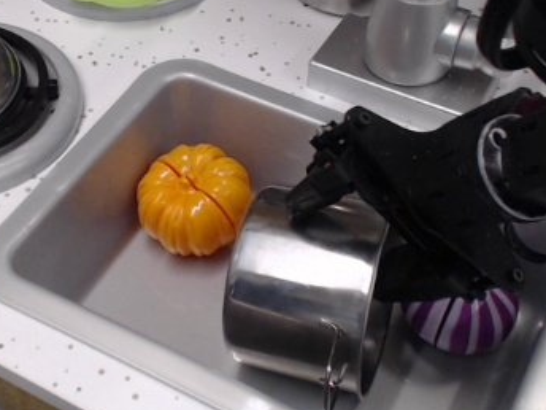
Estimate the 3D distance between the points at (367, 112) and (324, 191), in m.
0.04
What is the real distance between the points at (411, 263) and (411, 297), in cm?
1.5
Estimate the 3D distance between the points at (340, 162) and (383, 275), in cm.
7.5
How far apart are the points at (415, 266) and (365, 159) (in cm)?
6.4
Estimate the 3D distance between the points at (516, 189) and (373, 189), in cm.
7.3
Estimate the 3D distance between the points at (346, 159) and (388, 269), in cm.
7.4
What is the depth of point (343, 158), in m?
0.39
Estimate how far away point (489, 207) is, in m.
0.36
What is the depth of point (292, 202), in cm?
42.0
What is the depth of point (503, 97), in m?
0.37
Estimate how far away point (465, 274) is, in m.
0.40
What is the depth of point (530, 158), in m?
0.33
